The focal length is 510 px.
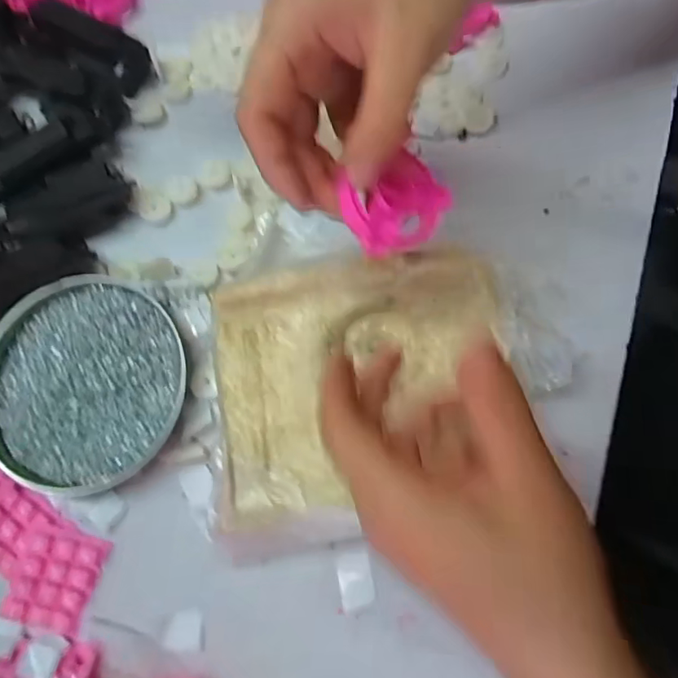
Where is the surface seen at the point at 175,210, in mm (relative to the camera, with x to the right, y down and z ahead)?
(-121, -95, 379)

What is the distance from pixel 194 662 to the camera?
30.7cm

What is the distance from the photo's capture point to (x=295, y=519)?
29.7cm

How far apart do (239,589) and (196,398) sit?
0.407 ft

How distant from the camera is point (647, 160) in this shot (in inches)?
14.00

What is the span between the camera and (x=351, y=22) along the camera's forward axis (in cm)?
19.3

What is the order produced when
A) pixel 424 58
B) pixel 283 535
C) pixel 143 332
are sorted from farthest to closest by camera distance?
pixel 143 332 → pixel 283 535 → pixel 424 58

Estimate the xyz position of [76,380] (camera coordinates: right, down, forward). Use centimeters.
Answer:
(-17.6, 2.8, 34.7)

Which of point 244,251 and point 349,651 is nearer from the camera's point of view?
point 349,651

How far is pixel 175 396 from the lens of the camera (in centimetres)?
34.1

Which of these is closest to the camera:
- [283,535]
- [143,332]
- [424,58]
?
[424,58]

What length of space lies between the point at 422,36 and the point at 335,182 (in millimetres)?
68

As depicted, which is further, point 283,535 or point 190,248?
point 190,248

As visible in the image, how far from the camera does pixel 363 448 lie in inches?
7.96

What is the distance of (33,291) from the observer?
345mm

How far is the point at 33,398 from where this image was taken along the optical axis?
346mm

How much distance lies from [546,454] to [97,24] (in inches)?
16.96

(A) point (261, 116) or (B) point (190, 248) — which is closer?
(A) point (261, 116)

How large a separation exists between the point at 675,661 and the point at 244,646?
287 mm

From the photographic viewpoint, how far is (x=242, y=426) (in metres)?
0.311

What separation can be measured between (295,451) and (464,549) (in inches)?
5.64

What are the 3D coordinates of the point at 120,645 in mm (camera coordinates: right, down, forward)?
(-131, 184, 310)

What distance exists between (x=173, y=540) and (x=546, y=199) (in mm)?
339
